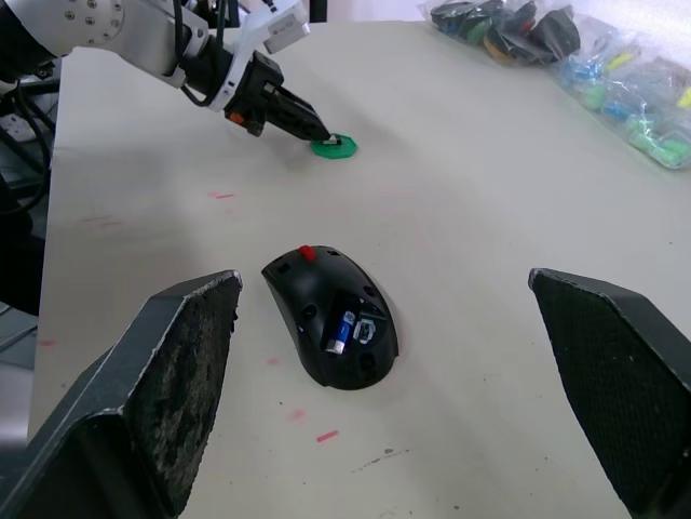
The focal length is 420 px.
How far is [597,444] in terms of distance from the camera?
0.077m

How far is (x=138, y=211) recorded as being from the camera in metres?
0.337

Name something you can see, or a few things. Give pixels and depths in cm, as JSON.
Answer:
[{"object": "blue battery", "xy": [342, 327], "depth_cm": 23.2}]

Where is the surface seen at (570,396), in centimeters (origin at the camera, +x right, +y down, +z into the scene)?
(4.7, 2.9, 8.6)

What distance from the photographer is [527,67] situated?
645mm

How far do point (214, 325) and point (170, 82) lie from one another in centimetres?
32.4

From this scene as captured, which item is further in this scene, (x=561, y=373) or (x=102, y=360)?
(x=561, y=373)

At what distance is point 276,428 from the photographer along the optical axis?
0.214 metres

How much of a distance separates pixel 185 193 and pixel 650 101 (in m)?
0.522

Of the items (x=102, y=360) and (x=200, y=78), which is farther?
(x=200, y=78)

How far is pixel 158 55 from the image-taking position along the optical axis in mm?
321

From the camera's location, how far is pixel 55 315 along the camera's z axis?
259mm

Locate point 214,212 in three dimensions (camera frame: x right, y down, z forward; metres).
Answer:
(-0.106, -0.036, 0.342)

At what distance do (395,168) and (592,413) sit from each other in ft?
1.148

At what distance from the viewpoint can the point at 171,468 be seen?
0.211 ft

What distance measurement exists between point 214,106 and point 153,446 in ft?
1.122

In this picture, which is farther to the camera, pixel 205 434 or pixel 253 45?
pixel 253 45

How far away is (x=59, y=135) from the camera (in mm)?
418
